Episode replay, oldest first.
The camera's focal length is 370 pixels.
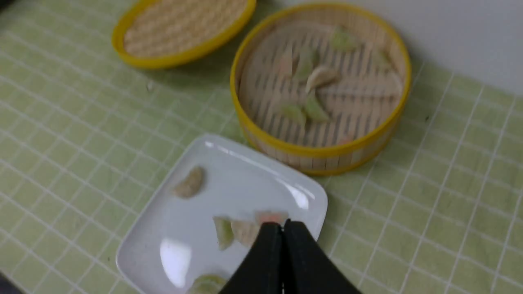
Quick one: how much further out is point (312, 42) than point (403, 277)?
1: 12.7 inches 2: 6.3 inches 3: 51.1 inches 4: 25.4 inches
2

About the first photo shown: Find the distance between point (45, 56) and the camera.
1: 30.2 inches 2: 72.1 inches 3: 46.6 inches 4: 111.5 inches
1

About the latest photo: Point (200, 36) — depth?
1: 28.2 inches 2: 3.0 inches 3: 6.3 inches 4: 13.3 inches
1

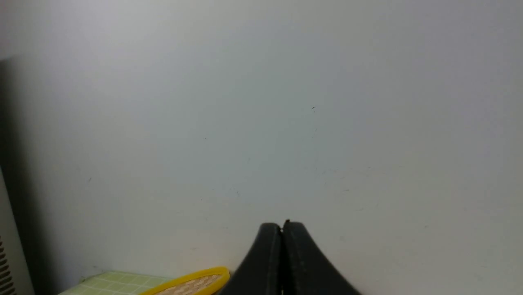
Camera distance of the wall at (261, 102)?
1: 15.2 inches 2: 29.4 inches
2

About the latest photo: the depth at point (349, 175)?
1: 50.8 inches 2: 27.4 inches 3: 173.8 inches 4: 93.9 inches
2

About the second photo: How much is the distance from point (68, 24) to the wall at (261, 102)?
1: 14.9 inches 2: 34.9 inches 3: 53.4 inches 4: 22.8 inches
4

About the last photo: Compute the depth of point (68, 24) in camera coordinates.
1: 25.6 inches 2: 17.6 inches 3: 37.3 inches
3

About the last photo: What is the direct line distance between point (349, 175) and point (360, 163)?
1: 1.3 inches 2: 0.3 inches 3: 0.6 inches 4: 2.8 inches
1

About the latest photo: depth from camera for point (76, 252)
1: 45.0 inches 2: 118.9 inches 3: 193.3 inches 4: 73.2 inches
1

